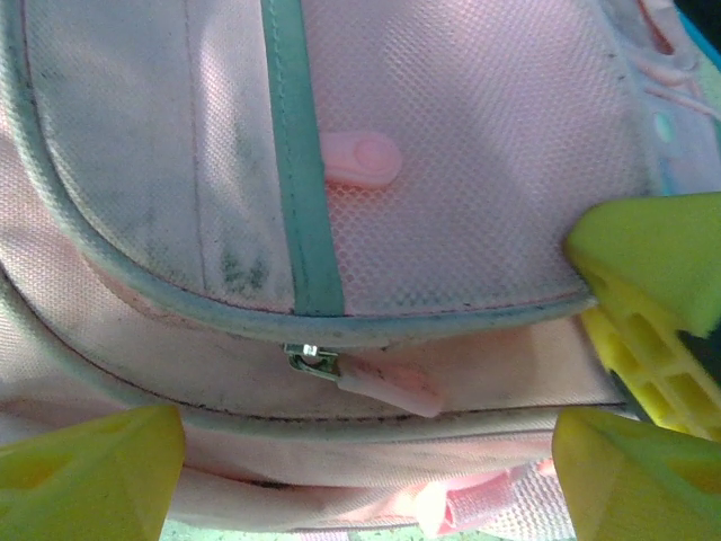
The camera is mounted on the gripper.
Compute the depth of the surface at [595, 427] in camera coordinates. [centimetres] ~7.8 cm
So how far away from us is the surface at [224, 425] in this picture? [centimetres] ~10.4 cm
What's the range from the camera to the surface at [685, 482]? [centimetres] ~6.3 cm
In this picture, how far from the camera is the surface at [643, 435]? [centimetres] ~7.5 cm
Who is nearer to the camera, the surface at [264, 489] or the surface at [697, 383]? The surface at [697, 383]
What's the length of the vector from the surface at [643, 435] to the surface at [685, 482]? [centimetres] ~1.3 cm
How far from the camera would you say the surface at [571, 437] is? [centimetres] ~8.6 cm
